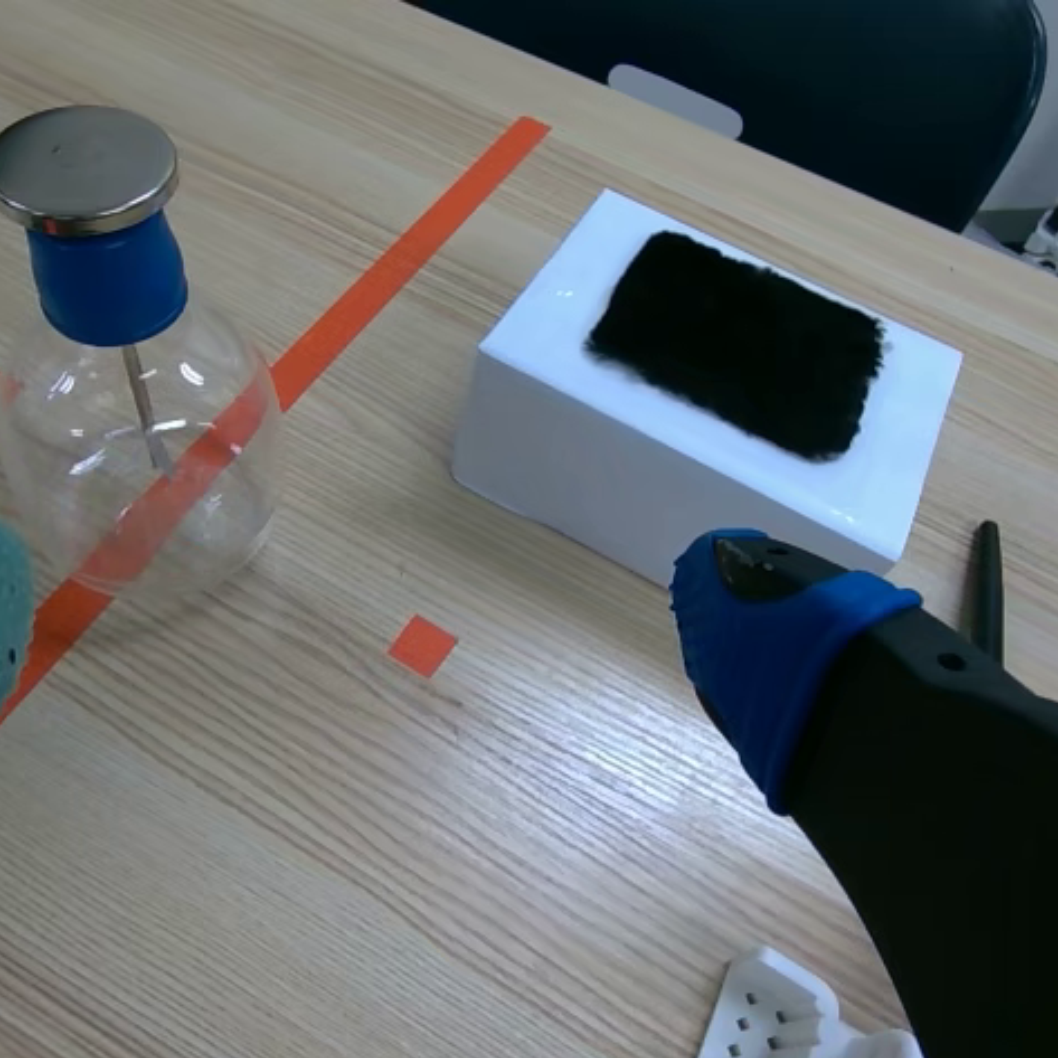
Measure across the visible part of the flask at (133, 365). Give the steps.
Real size ≈ 15.6 cm
Endpoints: (122, 110), (144, 593)
Apparent size = sqrt((144 - 122)^2 + (593 - 110)^2) = 484 px
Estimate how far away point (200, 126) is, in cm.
47.5
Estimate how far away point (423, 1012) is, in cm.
26.4
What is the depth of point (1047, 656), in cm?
35.6
